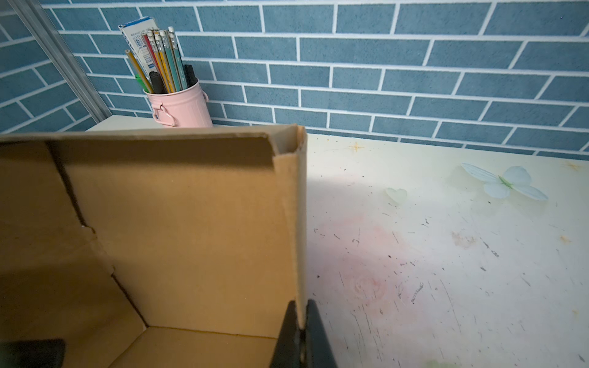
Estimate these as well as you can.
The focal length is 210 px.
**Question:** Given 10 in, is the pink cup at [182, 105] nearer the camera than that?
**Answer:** no

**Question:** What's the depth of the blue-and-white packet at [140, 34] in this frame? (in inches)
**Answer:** 12.5 in

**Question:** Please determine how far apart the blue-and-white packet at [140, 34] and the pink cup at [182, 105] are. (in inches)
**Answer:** 4.0 in

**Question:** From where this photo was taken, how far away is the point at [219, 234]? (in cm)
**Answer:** 12.8 cm

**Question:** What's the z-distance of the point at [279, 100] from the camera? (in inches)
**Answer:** 17.9 in

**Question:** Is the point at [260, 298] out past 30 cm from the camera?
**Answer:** no

